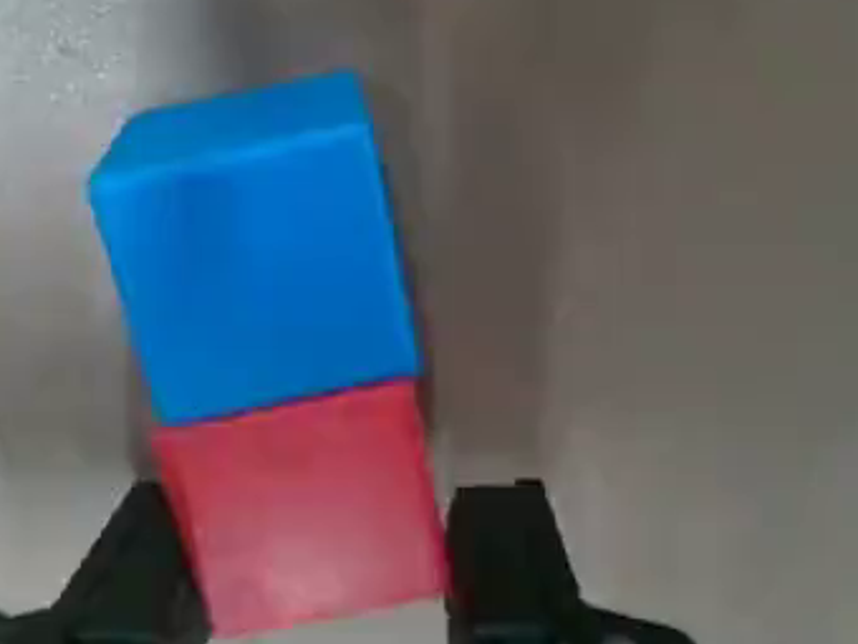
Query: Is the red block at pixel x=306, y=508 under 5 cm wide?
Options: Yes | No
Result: Yes
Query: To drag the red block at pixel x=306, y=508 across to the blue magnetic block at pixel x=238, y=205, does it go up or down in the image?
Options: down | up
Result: up
